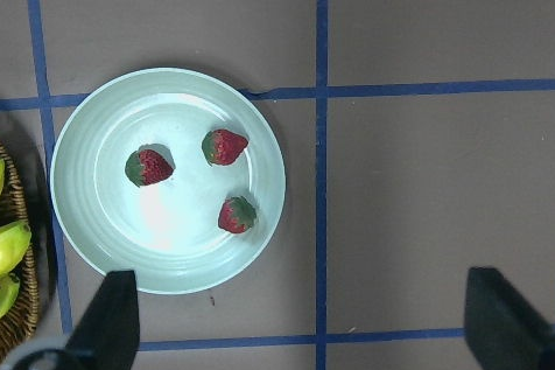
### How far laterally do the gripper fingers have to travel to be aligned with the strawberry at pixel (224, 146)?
Left 4.8 cm.

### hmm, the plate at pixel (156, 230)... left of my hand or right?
Left.

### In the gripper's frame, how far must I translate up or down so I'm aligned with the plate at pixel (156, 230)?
Down 10.1 cm.

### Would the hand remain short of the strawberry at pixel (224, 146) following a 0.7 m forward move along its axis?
No.

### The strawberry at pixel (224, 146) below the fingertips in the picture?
No.

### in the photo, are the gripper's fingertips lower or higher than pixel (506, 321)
Higher.

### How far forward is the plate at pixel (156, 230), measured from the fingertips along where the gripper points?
30.8 cm.

